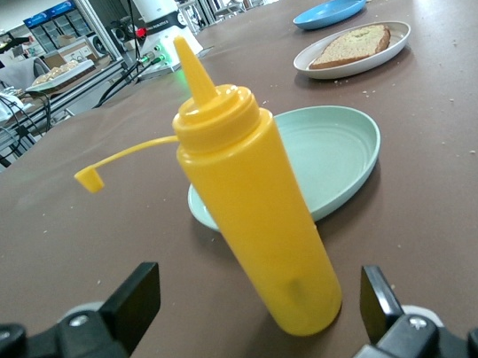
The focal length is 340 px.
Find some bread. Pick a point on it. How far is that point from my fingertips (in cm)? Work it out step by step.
Where the fingertips would meet: at (263, 272), depth ≈ 16.4 cm
Bread: at (359, 43), depth ≈ 57.3 cm
Ahead = object depth - fingertip depth = 57.3 - 16.4 = 40.9 cm
Right of the fingertips ≈ 13.4 cm
Down from the fingertips ≈ -23.4 cm
Distance = sqrt(ahead^2 + right^2 + down^2) = sqrt(40.9^2 + 13.4^2 + (-23.4)^2) = 49.0 cm
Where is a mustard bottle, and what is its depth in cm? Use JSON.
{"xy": [231, 152], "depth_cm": 13.8}
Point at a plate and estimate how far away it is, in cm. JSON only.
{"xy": [332, 142], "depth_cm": 36.9}
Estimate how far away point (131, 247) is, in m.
0.35
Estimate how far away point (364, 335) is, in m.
0.20
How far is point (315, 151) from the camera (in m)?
0.37
